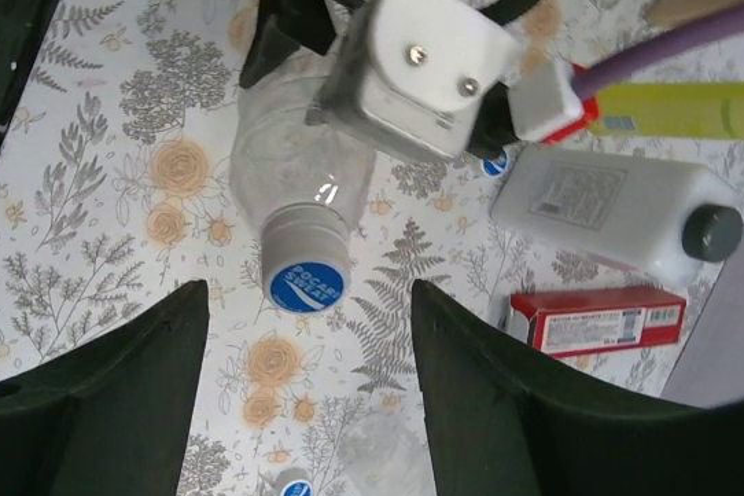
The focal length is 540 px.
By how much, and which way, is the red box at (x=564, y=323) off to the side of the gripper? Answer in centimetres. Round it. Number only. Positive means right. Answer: 23
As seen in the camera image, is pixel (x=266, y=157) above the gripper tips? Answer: Yes
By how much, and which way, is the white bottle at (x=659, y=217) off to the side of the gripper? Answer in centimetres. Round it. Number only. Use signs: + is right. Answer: 22
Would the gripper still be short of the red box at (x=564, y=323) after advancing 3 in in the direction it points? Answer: Yes
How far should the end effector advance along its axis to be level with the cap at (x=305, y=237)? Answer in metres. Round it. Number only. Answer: 0.02
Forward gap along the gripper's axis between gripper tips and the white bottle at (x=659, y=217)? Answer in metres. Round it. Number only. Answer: 0.14
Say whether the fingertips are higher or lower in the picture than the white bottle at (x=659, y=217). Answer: Lower
